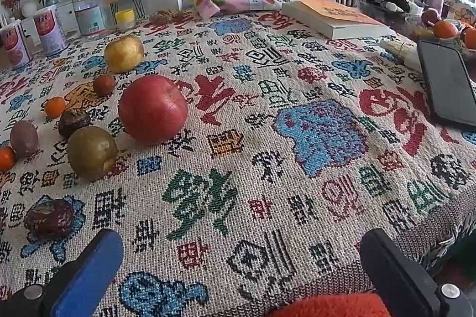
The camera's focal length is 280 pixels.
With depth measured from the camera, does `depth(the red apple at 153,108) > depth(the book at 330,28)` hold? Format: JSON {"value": "no"}
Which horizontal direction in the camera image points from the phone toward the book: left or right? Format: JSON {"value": "left"}
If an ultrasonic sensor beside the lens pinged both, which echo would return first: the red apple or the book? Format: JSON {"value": "the red apple"}
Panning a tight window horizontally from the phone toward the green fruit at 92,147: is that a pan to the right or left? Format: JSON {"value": "left"}
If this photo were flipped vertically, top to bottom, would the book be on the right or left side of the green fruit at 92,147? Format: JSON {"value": "right"}
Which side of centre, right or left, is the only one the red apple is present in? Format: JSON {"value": "left"}
